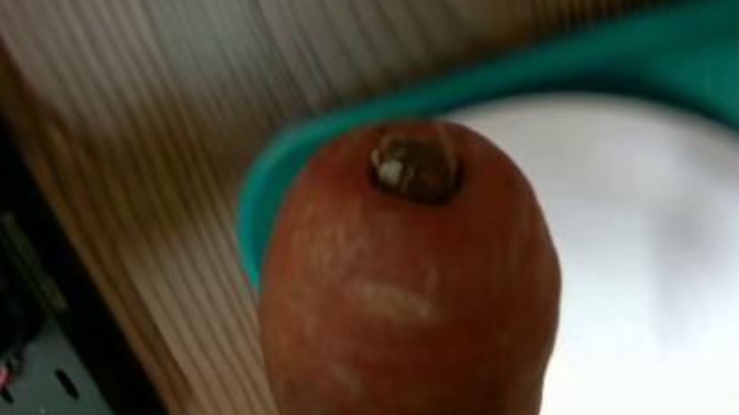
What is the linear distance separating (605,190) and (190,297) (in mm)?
173

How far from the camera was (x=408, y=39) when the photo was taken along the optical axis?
18.0 centimetres

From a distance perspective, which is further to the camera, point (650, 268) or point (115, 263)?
point (115, 263)

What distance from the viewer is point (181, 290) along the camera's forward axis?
254 millimetres

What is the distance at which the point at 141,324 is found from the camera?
27.0cm

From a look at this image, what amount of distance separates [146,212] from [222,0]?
9.1 cm

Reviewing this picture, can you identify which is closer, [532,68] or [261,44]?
[532,68]

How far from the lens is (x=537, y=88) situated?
0.556 ft

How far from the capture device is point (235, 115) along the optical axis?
20.8cm

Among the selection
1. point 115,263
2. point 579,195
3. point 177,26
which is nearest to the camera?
point 579,195

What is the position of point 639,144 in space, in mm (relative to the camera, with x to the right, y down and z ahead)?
(77, -18, 164)

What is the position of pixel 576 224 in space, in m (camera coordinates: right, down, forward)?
(0.065, 0.006, 0.183)

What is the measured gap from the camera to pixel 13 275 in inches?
9.08

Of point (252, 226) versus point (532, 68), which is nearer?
point (532, 68)

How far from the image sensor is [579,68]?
0.163 metres

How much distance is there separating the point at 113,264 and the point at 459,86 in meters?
0.170

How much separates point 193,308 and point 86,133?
8.1cm

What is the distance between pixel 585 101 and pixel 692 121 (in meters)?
0.031

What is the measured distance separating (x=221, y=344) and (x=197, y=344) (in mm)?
12

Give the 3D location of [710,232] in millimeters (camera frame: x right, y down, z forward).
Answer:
(101, 7, 168)

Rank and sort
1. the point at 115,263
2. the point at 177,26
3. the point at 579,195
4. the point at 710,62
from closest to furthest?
the point at 710,62 → the point at 579,195 → the point at 177,26 → the point at 115,263

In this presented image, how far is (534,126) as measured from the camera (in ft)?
0.562

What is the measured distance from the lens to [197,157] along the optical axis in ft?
0.724
